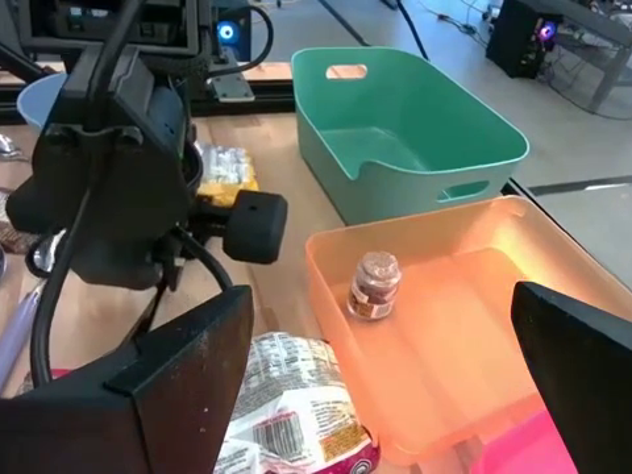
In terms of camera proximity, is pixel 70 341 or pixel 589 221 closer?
pixel 70 341

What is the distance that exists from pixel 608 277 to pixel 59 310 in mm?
484

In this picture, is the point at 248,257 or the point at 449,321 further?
the point at 449,321

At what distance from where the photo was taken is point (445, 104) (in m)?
0.515

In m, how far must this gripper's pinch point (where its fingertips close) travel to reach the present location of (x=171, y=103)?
0.166

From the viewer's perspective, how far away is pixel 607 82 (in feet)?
9.263

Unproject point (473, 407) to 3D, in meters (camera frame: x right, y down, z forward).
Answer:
(0.127, 0.137, 0.334)

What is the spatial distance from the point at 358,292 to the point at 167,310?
164 mm

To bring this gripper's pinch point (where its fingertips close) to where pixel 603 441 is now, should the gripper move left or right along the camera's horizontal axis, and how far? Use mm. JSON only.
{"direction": "right", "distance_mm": 31}

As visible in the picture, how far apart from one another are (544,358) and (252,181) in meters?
0.392

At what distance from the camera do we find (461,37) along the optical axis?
12.385 ft

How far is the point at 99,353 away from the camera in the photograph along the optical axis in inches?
13.55

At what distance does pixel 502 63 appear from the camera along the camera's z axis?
3.289m

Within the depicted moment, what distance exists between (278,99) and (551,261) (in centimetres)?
44.1

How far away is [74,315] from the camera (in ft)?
1.202

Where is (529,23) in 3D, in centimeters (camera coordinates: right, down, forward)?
(157.1, -157.3, 299.1)

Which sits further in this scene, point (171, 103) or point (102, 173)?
point (171, 103)

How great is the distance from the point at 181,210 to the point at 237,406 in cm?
14.3

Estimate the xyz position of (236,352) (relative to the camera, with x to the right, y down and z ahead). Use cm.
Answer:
(-1.7, 2.5, 9.5)

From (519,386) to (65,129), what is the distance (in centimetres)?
36.4

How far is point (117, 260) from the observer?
0.247 meters

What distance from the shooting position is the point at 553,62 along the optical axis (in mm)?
3239

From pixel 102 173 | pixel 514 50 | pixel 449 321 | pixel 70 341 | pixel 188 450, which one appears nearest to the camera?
pixel 188 450

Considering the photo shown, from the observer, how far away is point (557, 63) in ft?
10.617

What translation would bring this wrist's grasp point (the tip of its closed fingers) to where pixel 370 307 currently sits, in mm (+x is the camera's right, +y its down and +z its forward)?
(28, 43, 262)

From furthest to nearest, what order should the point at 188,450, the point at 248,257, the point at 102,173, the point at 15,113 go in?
the point at 15,113, the point at 248,257, the point at 102,173, the point at 188,450

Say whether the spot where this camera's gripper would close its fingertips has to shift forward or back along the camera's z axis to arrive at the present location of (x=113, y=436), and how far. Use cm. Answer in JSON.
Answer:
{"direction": "back", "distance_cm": 5.2}
